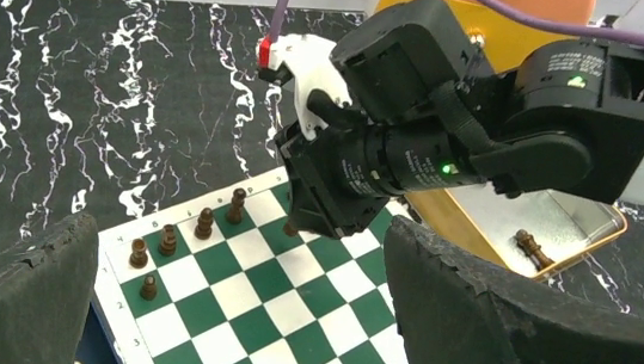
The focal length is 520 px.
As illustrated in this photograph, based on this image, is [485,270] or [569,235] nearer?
[485,270]

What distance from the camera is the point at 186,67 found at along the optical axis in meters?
0.64

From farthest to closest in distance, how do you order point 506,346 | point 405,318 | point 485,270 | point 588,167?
point 588,167, point 405,318, point 485,270, point 506,346

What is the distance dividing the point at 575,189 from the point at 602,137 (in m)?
0.03

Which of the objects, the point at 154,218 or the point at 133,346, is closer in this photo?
the point at 133,346

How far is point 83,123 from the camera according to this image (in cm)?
54.2

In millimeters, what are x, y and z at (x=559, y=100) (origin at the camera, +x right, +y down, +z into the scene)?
(116, -41, 273)

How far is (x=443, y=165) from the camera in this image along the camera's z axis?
328mm

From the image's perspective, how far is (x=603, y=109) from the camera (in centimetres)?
26.5

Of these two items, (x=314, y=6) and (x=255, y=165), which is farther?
(x=314, y=6)

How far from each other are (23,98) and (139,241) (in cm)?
24.5

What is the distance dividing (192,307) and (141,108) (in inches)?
9.89

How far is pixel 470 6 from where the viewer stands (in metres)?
0.57

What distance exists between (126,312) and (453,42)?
0.34m

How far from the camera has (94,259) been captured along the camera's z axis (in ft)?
0.46

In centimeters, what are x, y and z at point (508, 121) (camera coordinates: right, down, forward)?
(9.8, -3.3, 29.0)

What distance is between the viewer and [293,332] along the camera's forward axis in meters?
0.47

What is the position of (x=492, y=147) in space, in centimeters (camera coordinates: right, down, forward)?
(9.1, -1.9, 29.4)

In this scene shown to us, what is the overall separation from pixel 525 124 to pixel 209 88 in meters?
0.43

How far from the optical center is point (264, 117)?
0.62m

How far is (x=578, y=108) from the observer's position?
0.27m

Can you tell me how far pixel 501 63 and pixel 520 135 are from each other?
1.198ft

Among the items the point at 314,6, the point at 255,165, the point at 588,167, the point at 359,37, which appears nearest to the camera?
the point at 588,167
